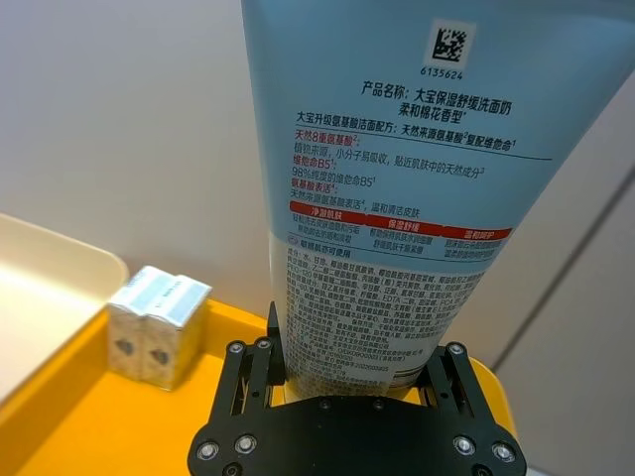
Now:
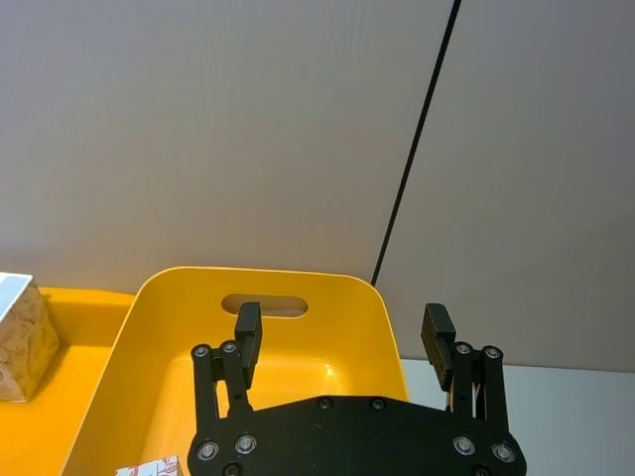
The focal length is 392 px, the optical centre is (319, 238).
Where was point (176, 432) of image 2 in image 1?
hidden
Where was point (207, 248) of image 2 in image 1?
hidden
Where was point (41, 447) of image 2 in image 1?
[176, 434]
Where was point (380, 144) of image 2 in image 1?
[539, 249]
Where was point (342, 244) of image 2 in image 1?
[474, 326]
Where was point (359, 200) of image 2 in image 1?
[504, 291]
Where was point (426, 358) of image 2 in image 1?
hidden
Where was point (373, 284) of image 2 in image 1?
[493, 371]
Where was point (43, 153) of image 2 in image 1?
[261, 196]
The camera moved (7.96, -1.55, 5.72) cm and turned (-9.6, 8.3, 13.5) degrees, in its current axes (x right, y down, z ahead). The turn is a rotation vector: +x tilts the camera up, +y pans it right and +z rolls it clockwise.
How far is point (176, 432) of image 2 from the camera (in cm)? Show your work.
Match in image 1: hidden, so can't triangulate
Depth ≈ 34.2 cm
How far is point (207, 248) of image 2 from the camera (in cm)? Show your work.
Match in image 1: hidden, so can't triangulate
Depth ≈ 33.2 cm
